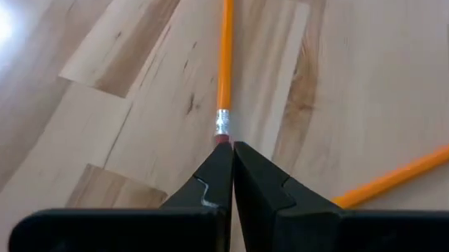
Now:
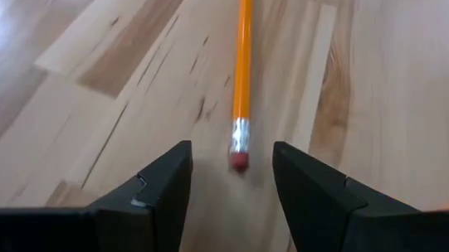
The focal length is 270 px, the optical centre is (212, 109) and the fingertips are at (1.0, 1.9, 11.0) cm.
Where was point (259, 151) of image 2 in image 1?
[238, 133]
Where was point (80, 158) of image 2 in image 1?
[99, 147]
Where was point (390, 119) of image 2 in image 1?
[349, 103]
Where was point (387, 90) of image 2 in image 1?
[349, 77]
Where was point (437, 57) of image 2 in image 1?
[396, 46]
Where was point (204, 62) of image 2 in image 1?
[193, 64]
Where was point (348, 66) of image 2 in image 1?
[317, 57]
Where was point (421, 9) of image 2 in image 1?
[387, 1]
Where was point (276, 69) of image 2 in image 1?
[254, 65]
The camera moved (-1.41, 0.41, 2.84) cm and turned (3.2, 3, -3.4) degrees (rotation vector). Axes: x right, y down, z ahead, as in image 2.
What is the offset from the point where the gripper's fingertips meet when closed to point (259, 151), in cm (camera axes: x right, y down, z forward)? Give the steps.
In image 1: (238, 133)
Lens distortion: small
Without the rotation = (238, 133) rotated by (-3.2, -3, 3.4) degrees = (222, 149)
Shift in x = 222 - 259 = -37 px
Pixels from centre = 222 - 212 = 10 px
Depth = (focal length × move right - pixels from centre × move ahead) / shift = (270 × (-1.41) - 10 × 2.84) / (-37) = (-380.7 - 28.4) / (-37) = -409.1 / (-37) = 11.1 cm
Right of the camera = (x - centre x) × depth / focal length = (259 - 212) × 11.1 / 270 = 1.9 cm
Down from the camera = (y - centre y) × depth / focal length = (151 - 109) × 11.1 / 270 = 1.7 cm
Offset = (right, down, depth) - fingertips = (1.9, 1.7, 11.1) - (1.0, 1.9, 11.0) = (0.9, -0.2, 0.1) cm
Between the fingers? yes
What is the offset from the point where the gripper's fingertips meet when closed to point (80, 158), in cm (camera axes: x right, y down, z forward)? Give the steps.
In image 1: (99, 147)
Lens distortion: small
Without the rotation = (99, 147) rotated by (-3.2, -3, 3.4) degrees = (78, 156)
Shift in x = 78 - 80 = -2 px, too small to triangulate
Depth ≈ 10.0 cm
Right of the camera = (x - centre x) × depth / focal length = (80 - 212) × 10.0 / 270 = -4.9 cm
Down from the camera = (y - centre y) × depth / focal length = (158 - 109) × 10.0 / 270 = 1.8 cm
Offset = (right, down, depth) - fingertips = (-4.9, 1.8, 10.0) - (1.0, 1.9, 11.0) = (-5.9, -0.1, -1.0) cm
Between the fingers? no
